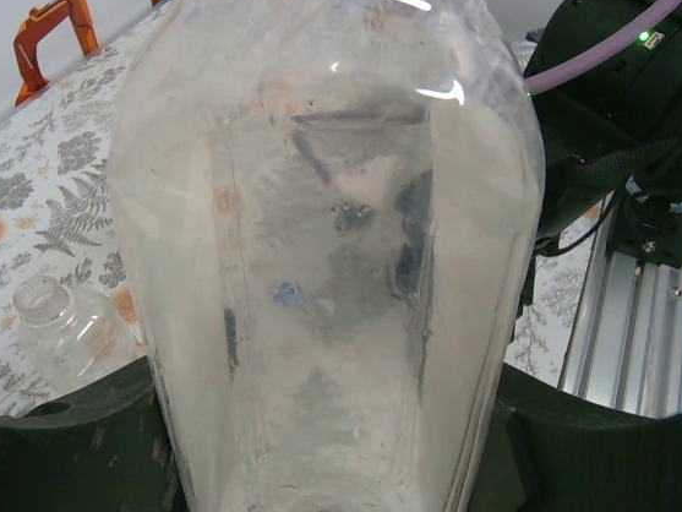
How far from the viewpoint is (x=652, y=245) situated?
0.486 meters

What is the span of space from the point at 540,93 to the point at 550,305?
10.41 inches

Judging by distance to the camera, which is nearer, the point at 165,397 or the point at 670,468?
the point at 670,468

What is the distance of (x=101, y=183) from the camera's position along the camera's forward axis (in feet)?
1.757

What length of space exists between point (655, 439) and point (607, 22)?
0.228 metres

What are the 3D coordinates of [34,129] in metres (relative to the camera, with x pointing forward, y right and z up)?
(0.585, -0.388, 0.161)

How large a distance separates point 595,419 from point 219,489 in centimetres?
6.9

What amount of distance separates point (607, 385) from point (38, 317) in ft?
1.425

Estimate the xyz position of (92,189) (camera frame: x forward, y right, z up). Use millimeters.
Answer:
(529, -283, 76)

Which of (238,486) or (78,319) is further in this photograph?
(78,319)

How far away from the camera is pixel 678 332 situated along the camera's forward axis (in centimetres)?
44.5

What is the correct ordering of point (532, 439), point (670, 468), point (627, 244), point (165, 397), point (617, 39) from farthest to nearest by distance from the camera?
1. point (627, 244)
2. point (617, 39)
3. point (165, 397)
4. point (532, 439)
5. point (670, 468)

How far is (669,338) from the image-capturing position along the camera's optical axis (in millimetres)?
442

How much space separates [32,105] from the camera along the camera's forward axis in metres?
0.612

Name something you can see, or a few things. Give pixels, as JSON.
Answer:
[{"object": "gripped colourless bottle", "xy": [322, 245]}]

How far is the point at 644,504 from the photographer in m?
0.047

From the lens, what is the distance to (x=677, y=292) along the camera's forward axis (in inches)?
18.51

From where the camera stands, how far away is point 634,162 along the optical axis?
0.742 feet
